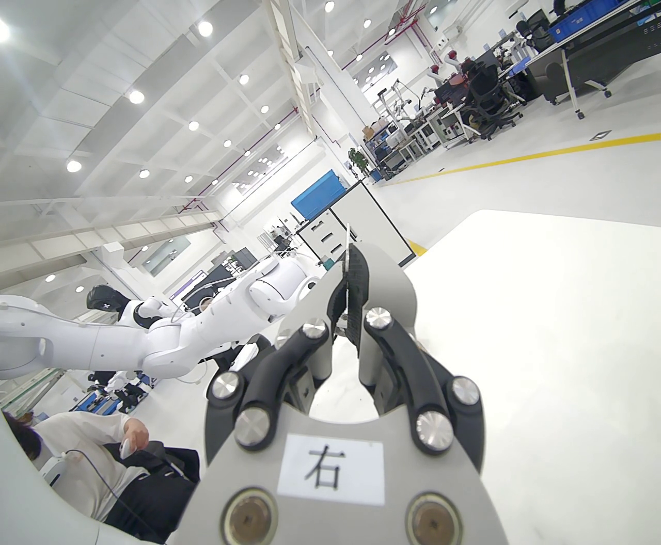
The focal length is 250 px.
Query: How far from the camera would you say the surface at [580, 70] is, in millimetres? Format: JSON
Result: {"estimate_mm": 2126}
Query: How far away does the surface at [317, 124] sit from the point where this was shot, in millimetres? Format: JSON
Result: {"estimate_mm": 5793}
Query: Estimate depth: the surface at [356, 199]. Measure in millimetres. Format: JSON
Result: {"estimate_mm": 1995}
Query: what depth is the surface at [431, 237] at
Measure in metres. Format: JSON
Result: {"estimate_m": 2.486}
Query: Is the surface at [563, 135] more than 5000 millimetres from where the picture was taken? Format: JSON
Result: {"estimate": false}
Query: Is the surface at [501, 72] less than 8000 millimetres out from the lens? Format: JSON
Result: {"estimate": true}
